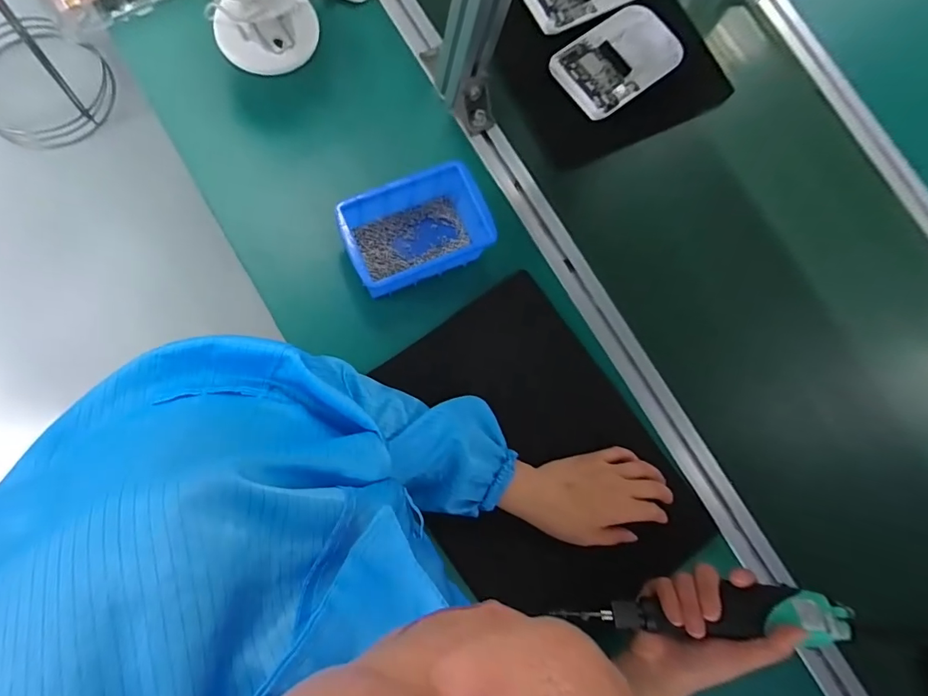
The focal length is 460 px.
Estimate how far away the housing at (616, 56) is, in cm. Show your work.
Edge pixels: (566, 92), (665, 23)
Real span across the line of sight: about 14.4 cm
Apparent span = sqrt((665 - 566)^2 + (92 - 23)^2) = 121 px
Depth = focal length * real span / apparent span = 460 * 14.4 / 121 = 54.7 cm
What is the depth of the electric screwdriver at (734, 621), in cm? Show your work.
Edge pixels: (549, 613), (852, 635)
Real span across the line of sight: about 27.6 cm
Apparent span = sqrt((852 - 549)^2 + (635 - 613)^2) = 304 px
Depth = focal length * real span / apparent span = 460 * 27.6 / 304 = 41.8 cm
